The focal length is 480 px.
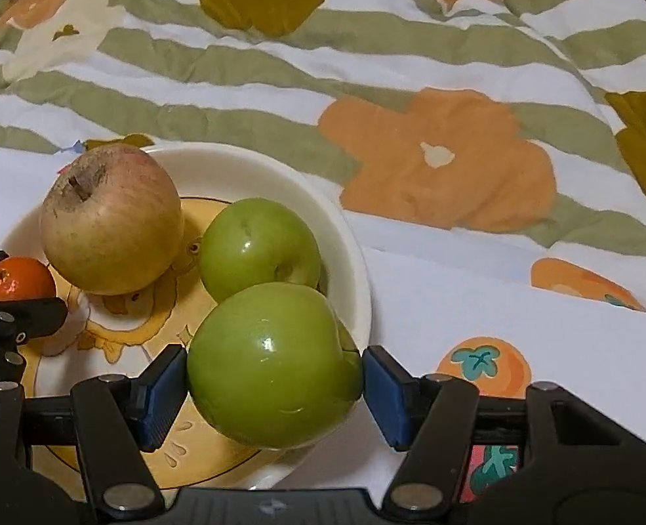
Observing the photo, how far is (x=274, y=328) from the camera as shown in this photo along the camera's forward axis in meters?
0.12

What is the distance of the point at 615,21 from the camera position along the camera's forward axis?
2.135 ft

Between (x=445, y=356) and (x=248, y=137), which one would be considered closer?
(x=445, y=356)

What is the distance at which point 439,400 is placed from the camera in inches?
3.61

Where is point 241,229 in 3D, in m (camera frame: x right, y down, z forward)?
(-0.034, -0.014, 0.204)

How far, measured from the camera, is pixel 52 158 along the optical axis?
1.090 feet

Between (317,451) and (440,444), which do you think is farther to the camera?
(317,451)

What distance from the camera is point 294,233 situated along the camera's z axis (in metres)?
0.21

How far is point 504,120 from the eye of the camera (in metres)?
0.56

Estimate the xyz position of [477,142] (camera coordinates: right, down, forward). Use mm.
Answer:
(183, -137, 544)

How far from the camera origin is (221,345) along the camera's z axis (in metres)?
0.12

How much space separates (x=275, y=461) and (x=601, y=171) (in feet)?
1.72

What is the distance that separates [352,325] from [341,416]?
2.87 inches

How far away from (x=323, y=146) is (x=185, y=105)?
0.22 metres

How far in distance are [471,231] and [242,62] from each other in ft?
1.35

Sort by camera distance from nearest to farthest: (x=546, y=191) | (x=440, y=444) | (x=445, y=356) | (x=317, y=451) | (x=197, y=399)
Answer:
1. (x=440, y=444)
2. (x=197, y=399)
3. (x=317, y=451)
4. (x=445, y=356)
5. (x=546, y=191)

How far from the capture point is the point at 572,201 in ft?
1.63

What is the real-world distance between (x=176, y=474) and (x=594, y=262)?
438 millimetres

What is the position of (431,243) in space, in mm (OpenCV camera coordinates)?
(63, -10, 278)

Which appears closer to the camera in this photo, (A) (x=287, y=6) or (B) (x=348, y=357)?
(B) (x=348, y=357)

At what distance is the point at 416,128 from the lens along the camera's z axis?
0.57 m

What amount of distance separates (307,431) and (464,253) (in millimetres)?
179

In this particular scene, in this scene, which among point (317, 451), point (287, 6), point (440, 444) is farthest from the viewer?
point (287, 6)
